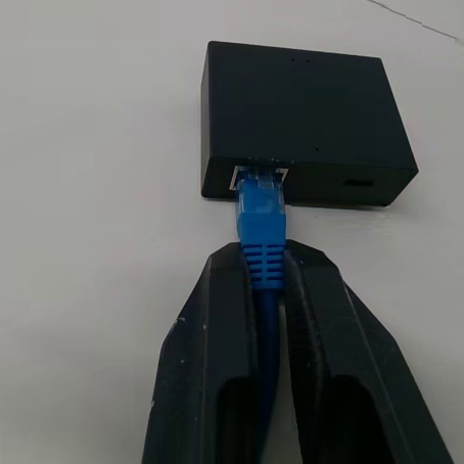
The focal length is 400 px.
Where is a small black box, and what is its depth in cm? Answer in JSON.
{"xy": [300, 118], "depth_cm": 10.3}
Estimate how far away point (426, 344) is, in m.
0.097
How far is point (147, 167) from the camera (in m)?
0.116
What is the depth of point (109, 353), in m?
0.086
